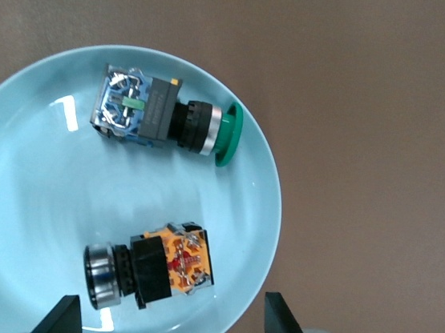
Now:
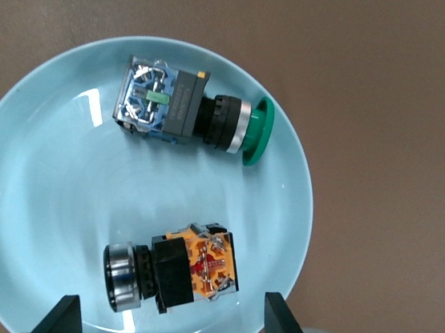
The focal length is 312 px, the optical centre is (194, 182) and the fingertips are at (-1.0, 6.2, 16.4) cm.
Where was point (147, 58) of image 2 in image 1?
[122, 66]
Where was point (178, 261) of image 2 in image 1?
[155, 258]
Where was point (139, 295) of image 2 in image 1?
[119, 292]
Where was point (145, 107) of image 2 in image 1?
[121, 113]
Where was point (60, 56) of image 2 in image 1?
[37, 63]
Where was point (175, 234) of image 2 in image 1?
[153, 233]
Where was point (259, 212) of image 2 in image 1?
[232, 210]
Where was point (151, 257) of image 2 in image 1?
[130, 255]
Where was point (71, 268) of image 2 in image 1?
[51, 269]
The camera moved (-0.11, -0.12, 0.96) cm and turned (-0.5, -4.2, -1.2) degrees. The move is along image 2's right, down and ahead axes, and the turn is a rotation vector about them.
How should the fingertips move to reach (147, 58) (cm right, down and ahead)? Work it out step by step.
Same point in image 1: (122, 66)
Lens distortion: small
Without the rotation = (122, 66) rotated by (0.5, 4.2, 1.2) degrees = (148, 63)
Disparity in y = 63 - 58 = 5 px, too small to triangulate
Depth ~ 16.7 cm
Right of the camera = (x - centre x) * depth / focal length = (147 - 194) * 16.7 / 312 = -2.5 cm
Down from the camera = (y - centre y) * depth / focal length = (58 - 182) * 16.7 / 312 = -6.6 cm
Offset = (right, down, depth) - fingertips = (-2.5, -6.6, 16.7) - (-1.0, 6.2, 16.4) = (-1.5, -12.8, 0.3) cm
Would closing now pinch that exact spot? no
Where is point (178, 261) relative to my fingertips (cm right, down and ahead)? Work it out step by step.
Same point in image 1: (155, 258)
Lens distortion: small
Without the rotation = (155, 258) rotated by (0.5, 4.2, 1.2) degrees = (177, 254)
Disparity in y = 254 - 261 = -7 px, too small to triangulate
Depth ~ 15.8 cm
Right of the camera = (x - centre x) * depth / focal length = (178 - 194) * 15.8 / 312 = -0.8 cm
Down from the camera = (y - centre y) * depth / focal length = (261 - 182) * 15.8 / 312 = 4.0 cm
Offset = (right, down, depth) - fingertips = (-0.8, 4.0, 15.8) - (-1.0, 6.2, 16.4) = (0.2, -2.2, -0.6) cm
Would closing now pinch that exact spot? no
